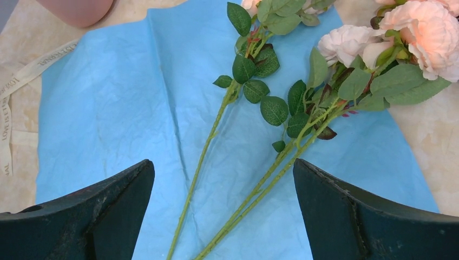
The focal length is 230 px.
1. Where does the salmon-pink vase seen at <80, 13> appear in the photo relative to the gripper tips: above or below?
above
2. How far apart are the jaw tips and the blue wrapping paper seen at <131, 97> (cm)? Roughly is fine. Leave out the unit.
29
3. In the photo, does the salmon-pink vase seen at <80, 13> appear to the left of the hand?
yep
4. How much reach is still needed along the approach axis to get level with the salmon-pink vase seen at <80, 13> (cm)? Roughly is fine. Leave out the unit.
34
